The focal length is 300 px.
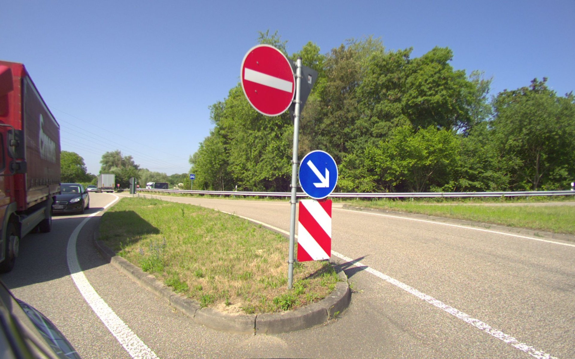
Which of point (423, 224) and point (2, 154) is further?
point (423, 224)

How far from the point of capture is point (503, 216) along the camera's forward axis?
408 inches

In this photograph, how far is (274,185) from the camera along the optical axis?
36.2 m

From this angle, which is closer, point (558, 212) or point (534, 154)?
point (558, 212)

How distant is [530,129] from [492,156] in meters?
3.84

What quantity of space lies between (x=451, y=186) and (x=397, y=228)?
72.3 feet

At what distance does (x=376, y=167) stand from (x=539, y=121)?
538 inches

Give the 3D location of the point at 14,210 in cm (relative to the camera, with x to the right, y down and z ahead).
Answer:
(-457, 53, 508)

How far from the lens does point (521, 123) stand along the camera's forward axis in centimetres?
2675

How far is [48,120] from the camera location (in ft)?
28.0

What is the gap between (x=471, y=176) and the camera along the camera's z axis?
27492mm

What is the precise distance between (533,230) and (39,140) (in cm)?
1248

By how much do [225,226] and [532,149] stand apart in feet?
115

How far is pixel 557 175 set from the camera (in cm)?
2632

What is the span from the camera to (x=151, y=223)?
979cm

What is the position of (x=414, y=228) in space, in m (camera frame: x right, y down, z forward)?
(3.94, 1.45, 8.95)

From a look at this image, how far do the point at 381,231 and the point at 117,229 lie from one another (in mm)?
7614

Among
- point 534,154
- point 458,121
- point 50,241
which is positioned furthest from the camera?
point 458,121

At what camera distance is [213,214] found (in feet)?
39.6

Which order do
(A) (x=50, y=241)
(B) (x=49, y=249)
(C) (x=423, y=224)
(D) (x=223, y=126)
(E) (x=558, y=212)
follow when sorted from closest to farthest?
(B) (x=49, y=249)
(A) (x=50, y=241)
(C) (x=423, y=224)
(E) (x=558, y=212)
(D) (x=223, y=126)

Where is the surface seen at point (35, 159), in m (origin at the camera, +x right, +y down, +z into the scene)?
(-5.23, -0.39, 6.31)

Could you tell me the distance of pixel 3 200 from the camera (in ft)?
15.3

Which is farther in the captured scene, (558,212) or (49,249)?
(558,212)
